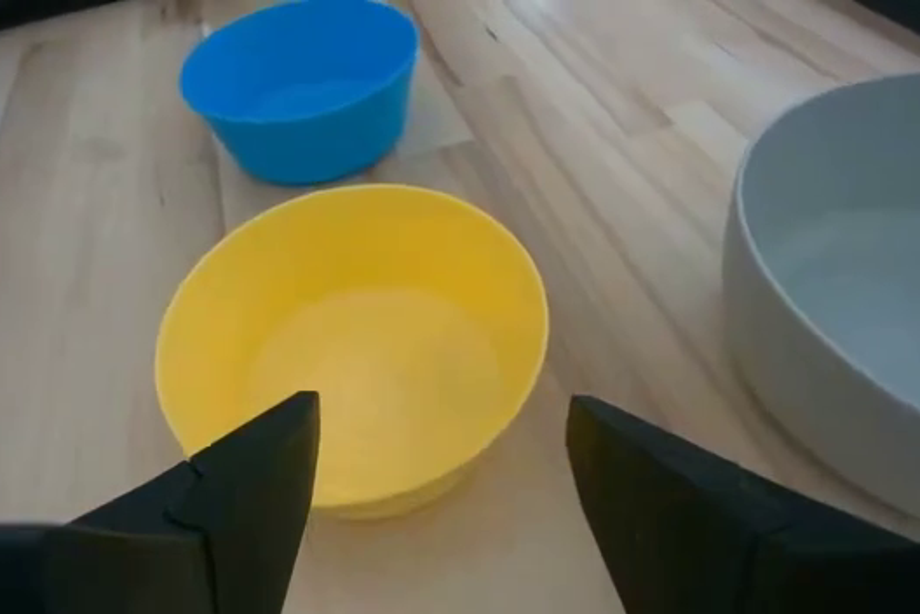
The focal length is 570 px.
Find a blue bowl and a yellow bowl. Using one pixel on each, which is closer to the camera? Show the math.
Blue bowl: at (295, 77), depth ≈ 32.5 cm
Yellow bowl: at (365, 299), depth ≈ 22.6 cm
Compare the depths: 22.6 < 32.5
Closer: yellow bowl
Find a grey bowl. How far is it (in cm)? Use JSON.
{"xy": [845, 225], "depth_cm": 21.8}
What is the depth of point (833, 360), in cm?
13.5
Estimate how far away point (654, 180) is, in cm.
26.2
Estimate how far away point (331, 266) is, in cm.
22.0
